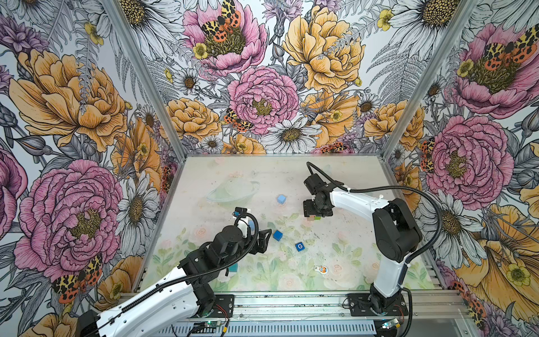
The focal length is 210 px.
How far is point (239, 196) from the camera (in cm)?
106.4
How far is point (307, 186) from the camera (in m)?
0.812
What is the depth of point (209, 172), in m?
1.167
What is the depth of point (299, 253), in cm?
87.9
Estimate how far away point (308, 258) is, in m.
0.868
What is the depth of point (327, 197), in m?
0.693
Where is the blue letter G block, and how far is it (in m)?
(299, 246), 0.880 m
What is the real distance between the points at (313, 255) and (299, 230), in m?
0.122
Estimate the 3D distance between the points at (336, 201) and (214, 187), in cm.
66.3
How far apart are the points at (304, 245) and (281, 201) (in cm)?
22.6
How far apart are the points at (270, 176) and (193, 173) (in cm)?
41.8
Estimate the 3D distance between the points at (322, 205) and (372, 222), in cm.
24.2
